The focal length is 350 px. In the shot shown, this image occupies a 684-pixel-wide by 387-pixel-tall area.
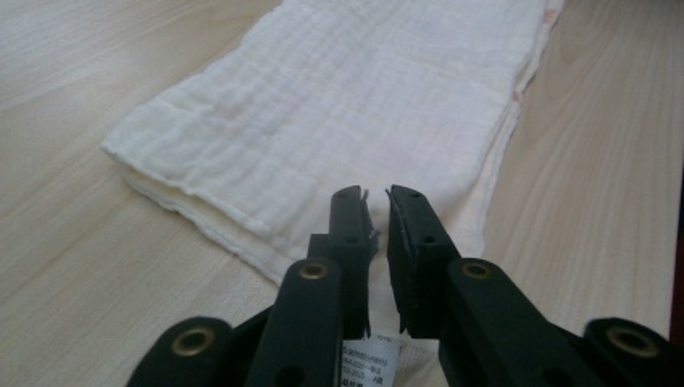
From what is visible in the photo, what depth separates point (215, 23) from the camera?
195 millimetres

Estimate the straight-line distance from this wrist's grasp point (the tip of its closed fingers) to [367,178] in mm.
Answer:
35

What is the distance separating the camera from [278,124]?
159 mm

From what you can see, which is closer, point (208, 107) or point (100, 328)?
point (100, 328)

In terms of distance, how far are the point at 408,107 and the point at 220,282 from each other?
120mm

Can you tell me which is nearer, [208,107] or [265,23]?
[208,107]

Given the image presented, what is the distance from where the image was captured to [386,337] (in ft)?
0.32

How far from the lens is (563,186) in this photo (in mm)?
166

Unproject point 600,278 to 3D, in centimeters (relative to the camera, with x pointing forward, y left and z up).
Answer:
(14.3, -10.7, -3.5)

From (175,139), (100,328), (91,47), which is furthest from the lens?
(91,47)

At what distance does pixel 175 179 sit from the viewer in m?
0.14

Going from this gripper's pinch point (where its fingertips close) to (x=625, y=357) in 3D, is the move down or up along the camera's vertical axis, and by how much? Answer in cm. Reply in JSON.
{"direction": "down", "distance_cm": 1.6}

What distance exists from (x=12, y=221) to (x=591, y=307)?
0.22 m

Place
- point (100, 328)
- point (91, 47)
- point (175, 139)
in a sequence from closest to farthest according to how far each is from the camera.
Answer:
point (100, 328) → point (175, 139) → point (91, 47)

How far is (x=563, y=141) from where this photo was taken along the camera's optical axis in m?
0.18

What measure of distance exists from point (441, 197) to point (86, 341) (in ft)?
0.44

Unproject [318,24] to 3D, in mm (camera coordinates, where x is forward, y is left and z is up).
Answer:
(197, 13, 95)

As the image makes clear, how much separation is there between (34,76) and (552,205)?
24.4 cm

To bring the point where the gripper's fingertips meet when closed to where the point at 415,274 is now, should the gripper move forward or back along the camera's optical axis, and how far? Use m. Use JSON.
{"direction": "back", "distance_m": 0.040}

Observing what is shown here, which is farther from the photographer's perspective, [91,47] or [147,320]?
[91,47]

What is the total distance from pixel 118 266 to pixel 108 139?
2.17 inches

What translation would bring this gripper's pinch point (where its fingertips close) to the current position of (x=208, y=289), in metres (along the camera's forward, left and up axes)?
(0.008, 0.056, -0.026)

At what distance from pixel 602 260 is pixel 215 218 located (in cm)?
16.1

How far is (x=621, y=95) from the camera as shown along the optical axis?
208 millimetres

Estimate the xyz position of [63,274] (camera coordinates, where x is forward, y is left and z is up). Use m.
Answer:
(0.118, 0.095, -0.028)

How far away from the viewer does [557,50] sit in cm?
22.5

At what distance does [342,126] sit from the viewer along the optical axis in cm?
16.3
